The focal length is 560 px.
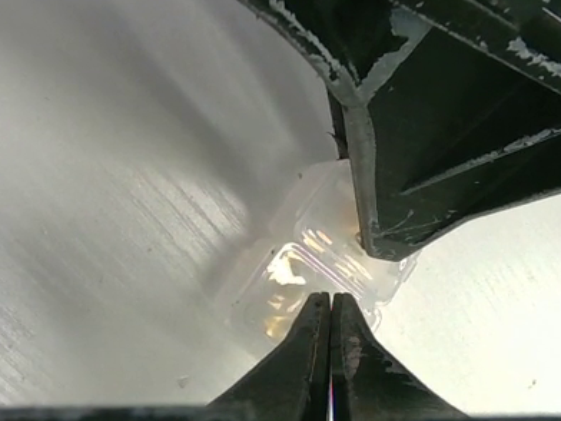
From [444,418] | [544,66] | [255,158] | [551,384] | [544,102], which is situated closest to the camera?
[444,418]

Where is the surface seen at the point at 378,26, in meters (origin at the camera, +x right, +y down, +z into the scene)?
(0.014, -0.026, 0.078)

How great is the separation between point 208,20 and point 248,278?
75 millimetres

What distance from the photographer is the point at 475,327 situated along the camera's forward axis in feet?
0.66

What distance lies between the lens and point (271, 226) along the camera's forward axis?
171 millimetres

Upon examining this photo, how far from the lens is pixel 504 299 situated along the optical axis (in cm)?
20.6

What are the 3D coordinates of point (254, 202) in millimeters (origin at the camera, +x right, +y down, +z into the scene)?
(-8, -2, 169)

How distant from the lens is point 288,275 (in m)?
0.16

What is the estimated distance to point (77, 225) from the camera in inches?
5.97

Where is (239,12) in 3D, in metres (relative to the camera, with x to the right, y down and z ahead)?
(-0.012, -0.058, 0.167)

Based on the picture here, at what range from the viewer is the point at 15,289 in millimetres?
146

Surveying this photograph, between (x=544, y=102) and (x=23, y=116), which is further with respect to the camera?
(x=23, y=116)

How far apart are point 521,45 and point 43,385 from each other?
0.452 ft

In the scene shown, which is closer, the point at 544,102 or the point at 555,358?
the point at 544,102

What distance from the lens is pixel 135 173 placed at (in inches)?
6.17

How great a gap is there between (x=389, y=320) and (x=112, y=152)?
0.10 metres

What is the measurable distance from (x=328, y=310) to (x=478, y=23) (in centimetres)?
7.6

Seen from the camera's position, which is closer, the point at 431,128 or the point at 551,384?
the point at 431,128

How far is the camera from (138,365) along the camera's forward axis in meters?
0.16

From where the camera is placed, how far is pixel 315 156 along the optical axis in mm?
176

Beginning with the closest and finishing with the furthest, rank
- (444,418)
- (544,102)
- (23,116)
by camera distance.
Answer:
(444,418), (544,102), (23,116)

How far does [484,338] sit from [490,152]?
0.12 metres

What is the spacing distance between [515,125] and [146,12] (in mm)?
104
